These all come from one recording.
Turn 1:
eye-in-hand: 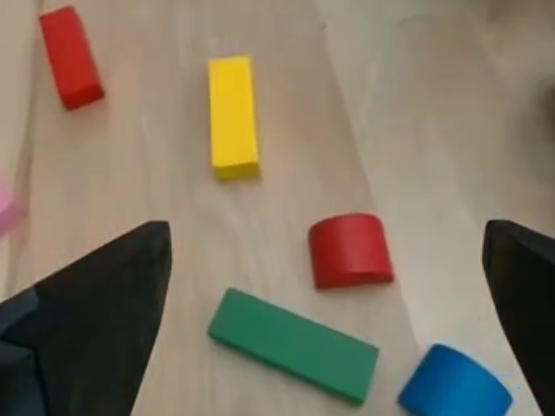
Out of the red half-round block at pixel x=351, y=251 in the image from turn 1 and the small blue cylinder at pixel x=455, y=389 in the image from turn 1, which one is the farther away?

the red half-round block

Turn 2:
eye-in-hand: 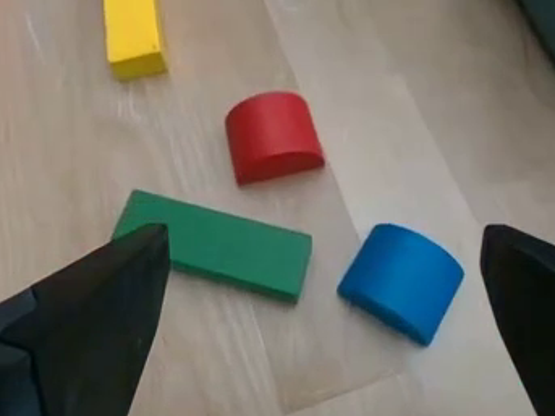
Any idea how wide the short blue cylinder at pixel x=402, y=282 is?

approximately 36 mm

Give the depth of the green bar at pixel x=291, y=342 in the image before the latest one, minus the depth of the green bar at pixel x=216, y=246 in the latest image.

34 mm

